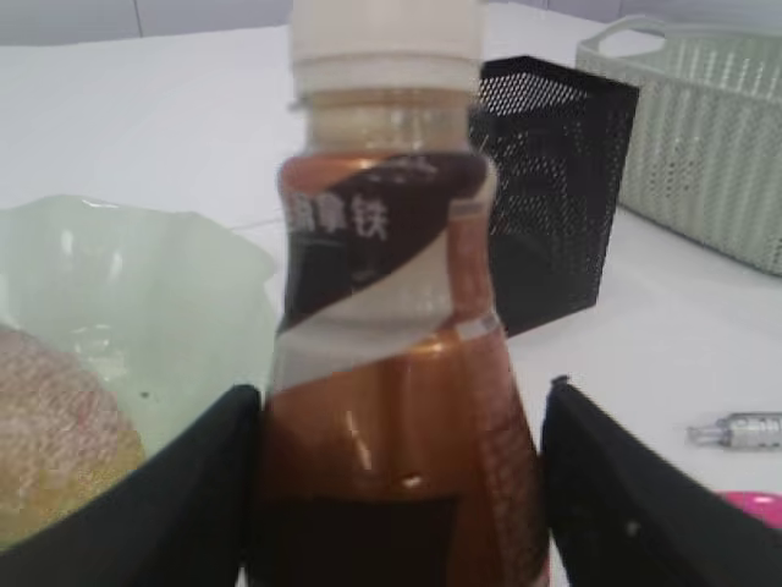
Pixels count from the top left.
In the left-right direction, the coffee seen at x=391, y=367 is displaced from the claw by 0.002 m to the left.
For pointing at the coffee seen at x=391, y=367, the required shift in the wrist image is up.
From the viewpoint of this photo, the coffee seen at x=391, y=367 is 0.087 m away.
